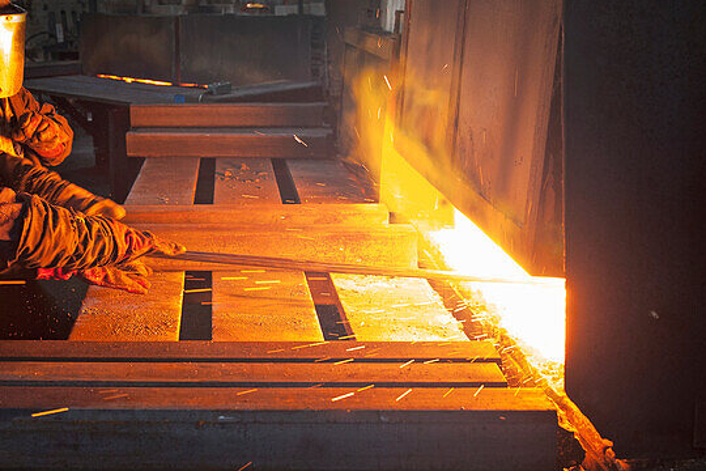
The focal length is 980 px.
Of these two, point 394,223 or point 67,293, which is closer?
point 394,223

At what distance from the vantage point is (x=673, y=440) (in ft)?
6.15

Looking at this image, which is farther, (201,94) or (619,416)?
(201,94)

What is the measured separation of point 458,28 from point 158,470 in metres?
1.57

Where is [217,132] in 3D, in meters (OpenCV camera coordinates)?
(-0.62, -0.47, 4.45)

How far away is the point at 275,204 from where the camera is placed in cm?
322

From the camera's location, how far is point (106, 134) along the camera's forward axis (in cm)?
780

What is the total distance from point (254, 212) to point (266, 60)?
481cm

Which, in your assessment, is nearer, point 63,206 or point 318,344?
point 318,344

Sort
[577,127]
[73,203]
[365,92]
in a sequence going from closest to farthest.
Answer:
[577,127] < [73,203] < [365,92]

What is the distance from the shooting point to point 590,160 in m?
1.78

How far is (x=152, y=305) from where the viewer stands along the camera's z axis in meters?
2.44

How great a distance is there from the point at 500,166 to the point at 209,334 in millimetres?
794

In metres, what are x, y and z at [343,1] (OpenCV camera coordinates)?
(-0.06, -1.20, 5.14)

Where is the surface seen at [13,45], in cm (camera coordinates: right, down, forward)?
(-124, -70, 349)

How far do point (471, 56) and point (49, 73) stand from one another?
299 inches

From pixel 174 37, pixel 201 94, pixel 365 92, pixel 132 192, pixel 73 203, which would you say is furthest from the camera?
pixel 174 37

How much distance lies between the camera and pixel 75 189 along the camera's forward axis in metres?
3.00

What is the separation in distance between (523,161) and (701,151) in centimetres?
42

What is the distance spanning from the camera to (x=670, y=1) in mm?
1772

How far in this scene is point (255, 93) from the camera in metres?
6.43

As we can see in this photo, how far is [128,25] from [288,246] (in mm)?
6317

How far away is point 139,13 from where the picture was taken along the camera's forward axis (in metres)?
9.24
